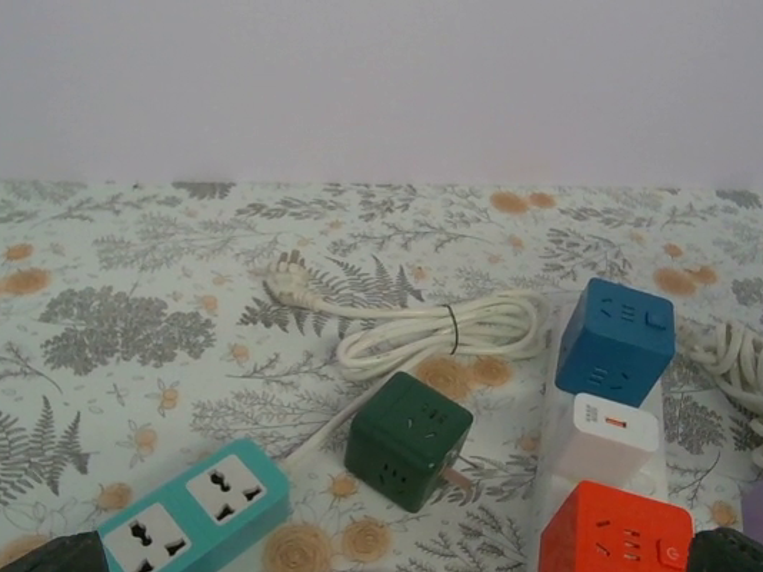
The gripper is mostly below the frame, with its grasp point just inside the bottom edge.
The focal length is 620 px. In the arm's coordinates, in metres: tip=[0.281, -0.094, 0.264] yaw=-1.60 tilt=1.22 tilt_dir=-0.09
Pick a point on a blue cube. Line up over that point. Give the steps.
Blue cube: at (616, 343)
Where the gripper would land: below the picture
Offset right in the picture ≈ 0.172 m
Offset up in the picture ≈ 0.234 m
Picture right, in the arm's axes = (cos(yaw), sin(yaw)) = (cos(-1.60), sin(-1.60)) = (-0.029, -1.000)
Picture up, in the arm's axes = (-sin(yaw), cos(yaw)) = (1.000, -0.029)
Move = offset right × picture right + offset up × picture up = 0.172 × (-0.029, -1.000) + 0.234 × (1.000, -0.029) = (0.229, -0.179) m
Goal = tip + move = (0.281, -0.094) + (0.229, -0.179) = (0.510, -0.273) m
Distance to move = √(0.229² + (-0.179)²) = 0.291 m
Lined up before the move (within 0.02 m)? 0.291 ≥ 0.02, so no
